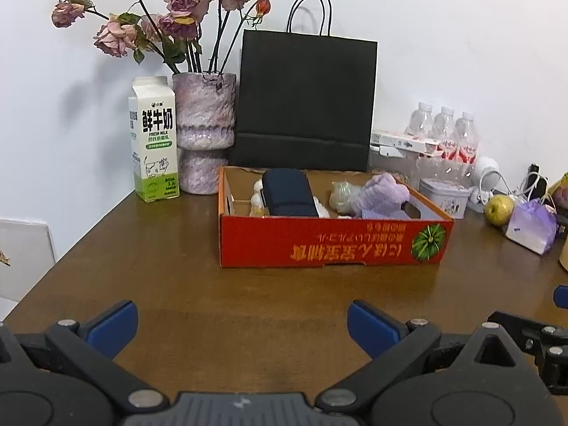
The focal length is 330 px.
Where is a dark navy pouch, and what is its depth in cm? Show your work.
Pixel: (286, 192)
Edges: (261, 192), (312, 193)
Apparent size = √((312 − 261)² + (193 − 192)²) = 51 px
Real size ≈ 7.5 cm
Distance = focal length × real size / apparent size = 330 × 7.5 / 51 = 48.5 cm
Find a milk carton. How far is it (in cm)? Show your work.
Pixel: (152, 139)
Edges: (131, 140), (176, 138)
Apparent size = √((176 − 131)² + (140 − 138)²) = 45 px
Real size ≈ 8.4 cm
Distance = focal length × real size / apparent size = 330 × 8.4 / 45 = 61.6 cm
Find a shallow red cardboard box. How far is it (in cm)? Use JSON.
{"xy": [332, 243], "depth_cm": 40.1}
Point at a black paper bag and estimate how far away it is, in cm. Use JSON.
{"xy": [304, 99], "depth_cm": 57.5}
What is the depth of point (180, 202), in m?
0.617
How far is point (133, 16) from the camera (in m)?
0.506
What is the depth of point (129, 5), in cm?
61.2
